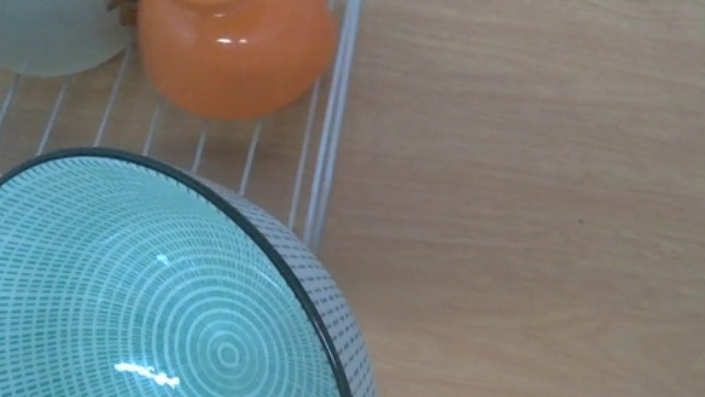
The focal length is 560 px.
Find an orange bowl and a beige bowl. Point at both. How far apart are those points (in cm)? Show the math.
Orange bowl: at (235, 23), depth ≈ 28.8 cm
Beige bowl: at (26, 2), depth ≈ 29.6 cm
Offset in the image plane ≈ 11.5 cm
Depth offset = 29.6 - 28.8 = 0.8 cm
Distance = sqrt(offset in the image plane^2 + depth offset^2) = sqrt(11.5^2 + 0.8^2) = 11.5 cm
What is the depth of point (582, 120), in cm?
35.3
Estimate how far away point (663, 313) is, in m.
0.317
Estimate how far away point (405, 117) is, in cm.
35.3
